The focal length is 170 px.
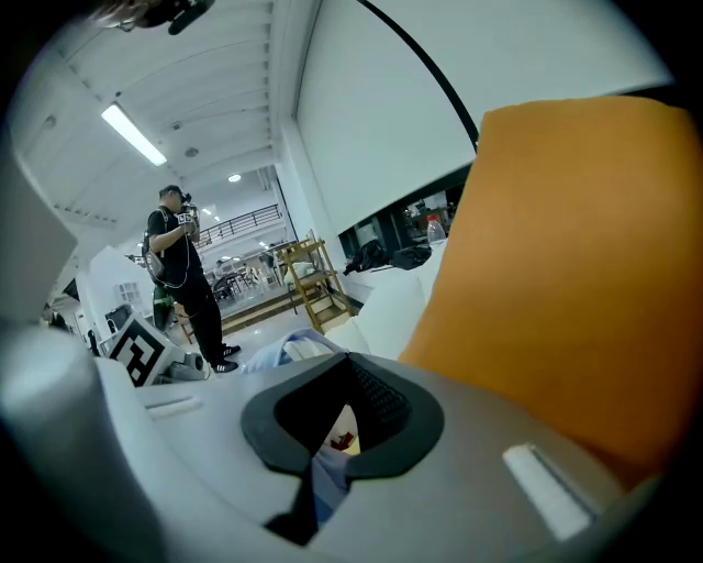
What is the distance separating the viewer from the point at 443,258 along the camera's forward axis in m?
0.192

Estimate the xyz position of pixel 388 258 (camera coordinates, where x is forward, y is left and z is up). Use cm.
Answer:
(120.9, -27.6, 15.1)

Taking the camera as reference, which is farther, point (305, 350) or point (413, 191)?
point (413, 191)

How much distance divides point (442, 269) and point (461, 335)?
83 mm

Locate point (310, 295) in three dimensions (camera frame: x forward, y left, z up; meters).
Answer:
(2.525, 0.632, -0.246)

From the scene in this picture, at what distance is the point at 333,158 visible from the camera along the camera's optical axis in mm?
1267

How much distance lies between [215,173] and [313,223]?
7.970ft

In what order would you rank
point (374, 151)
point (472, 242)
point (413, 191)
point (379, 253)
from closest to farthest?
1. point (472, 242)
2. point (413, 191)
3. point (374, 151)
4. point (379, 253)

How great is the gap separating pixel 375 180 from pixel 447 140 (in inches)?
21.04

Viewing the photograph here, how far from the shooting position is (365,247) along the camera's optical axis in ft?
4.608

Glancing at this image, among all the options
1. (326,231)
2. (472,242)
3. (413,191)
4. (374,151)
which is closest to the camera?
(472,242)

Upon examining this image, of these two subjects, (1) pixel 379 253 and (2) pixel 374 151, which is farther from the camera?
(1) pixel 379 253

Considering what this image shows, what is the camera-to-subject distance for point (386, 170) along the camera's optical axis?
809 mm

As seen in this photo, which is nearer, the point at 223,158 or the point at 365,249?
the point at 365,249

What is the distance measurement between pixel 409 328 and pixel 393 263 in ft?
2.236

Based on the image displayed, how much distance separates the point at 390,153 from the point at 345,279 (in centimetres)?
110.2

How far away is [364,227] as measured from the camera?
2.028m

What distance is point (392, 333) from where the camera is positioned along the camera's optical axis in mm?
423

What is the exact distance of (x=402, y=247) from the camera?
4.112 ft

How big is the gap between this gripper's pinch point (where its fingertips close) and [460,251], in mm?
162

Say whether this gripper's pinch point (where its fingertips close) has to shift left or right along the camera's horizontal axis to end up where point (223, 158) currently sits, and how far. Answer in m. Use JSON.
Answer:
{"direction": "left", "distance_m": 2.286}

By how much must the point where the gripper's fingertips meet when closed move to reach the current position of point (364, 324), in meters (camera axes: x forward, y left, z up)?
(0.398, -0.047, -0.089)

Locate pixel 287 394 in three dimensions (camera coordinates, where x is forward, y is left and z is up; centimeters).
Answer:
(6.4, 2.9, -5.2)

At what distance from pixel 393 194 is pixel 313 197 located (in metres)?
1.364

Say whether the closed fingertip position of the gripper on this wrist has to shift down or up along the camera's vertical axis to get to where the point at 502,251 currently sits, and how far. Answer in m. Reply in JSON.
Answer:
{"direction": "up", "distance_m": 0.077}

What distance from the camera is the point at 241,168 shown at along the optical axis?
241.9 cm

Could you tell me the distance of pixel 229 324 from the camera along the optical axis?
7.255 feet
